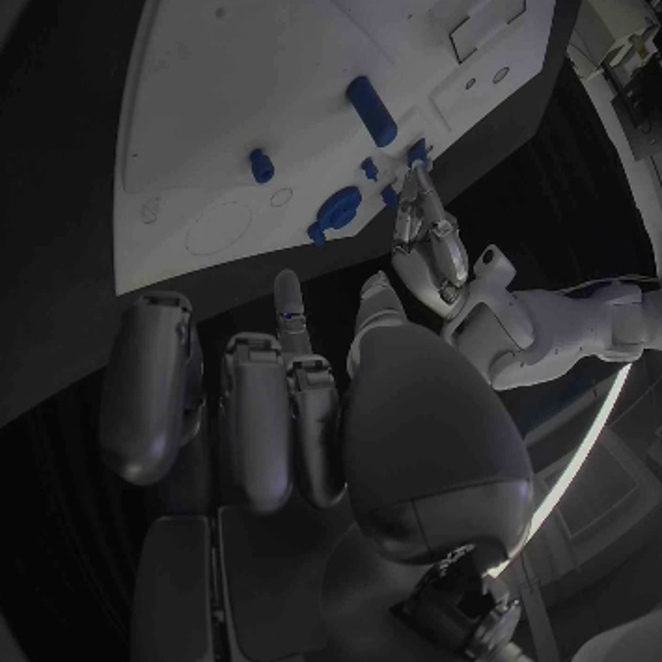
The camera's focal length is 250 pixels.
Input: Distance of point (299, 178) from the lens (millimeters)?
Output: approximately 189mm
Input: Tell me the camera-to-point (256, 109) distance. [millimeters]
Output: approximately 109mm
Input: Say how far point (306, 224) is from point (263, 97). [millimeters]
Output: approximately 197mm
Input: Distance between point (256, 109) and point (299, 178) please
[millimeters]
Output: approximately 82mm
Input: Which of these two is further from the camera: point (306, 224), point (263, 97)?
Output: point (306, 224)
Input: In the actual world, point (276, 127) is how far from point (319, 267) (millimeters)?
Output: approximately 391mm
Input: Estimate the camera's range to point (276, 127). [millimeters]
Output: approximately 129mm
